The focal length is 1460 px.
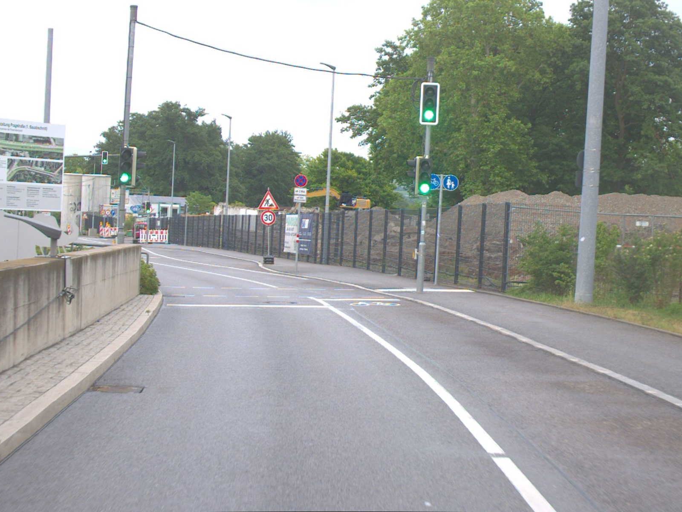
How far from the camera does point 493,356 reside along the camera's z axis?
17598 mm

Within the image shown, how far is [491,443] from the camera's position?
10.5 metres

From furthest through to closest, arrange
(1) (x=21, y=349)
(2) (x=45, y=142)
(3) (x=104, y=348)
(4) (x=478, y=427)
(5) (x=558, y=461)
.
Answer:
(2) (x=45, y=142), (3) (x=104, y=348), (1) (x=21, y=349), (4) (x=478, y=427), (5) (x=558, y=461)

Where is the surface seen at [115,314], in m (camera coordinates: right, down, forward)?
(-3.32, 0.85, 21.50)

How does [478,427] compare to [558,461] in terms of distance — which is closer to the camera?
[558,461]

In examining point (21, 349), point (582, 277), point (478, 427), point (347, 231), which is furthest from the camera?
point (347, 231)

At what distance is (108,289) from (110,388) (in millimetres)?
6984

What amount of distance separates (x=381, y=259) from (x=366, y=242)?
265cm

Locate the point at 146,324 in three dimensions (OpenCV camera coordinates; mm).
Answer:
(-2727, 951, 20467)

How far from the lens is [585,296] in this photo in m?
27.5

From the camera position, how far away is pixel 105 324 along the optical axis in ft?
65.2

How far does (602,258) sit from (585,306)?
5.57ft

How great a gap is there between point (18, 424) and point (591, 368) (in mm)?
7891

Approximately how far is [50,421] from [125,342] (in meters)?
6.55

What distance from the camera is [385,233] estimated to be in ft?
166

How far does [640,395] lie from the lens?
13.6m

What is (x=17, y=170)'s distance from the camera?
160ft

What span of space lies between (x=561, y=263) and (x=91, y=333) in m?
15.8

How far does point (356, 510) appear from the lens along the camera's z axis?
7.95 m

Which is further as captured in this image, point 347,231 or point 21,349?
point 347,231

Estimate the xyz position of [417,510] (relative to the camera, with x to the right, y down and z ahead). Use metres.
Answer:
(0.42, 1.38, 8.00)

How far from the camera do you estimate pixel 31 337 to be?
13.9m

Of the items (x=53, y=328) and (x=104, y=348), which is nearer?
(x=53, y=328)
